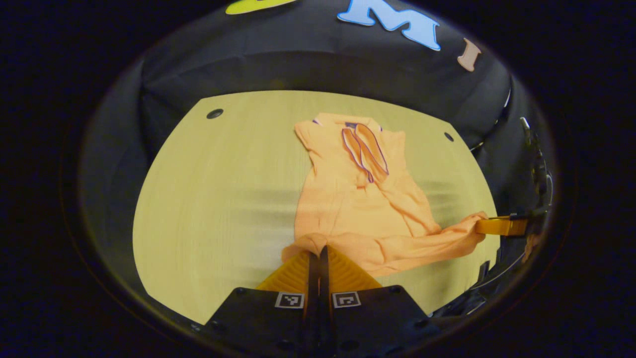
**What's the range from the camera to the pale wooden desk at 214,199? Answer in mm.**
It's about 214 millimeters away.

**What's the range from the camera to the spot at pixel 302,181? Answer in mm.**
It's about 246 millimeters away.

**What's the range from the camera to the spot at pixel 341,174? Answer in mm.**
It's about 258 millimeters away.

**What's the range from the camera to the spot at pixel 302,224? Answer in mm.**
It's about 205 millimeters away.

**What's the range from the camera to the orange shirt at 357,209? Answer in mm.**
It's about 226 millimeters away.

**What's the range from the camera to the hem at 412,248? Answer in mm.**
It's about 183 millimeters away.

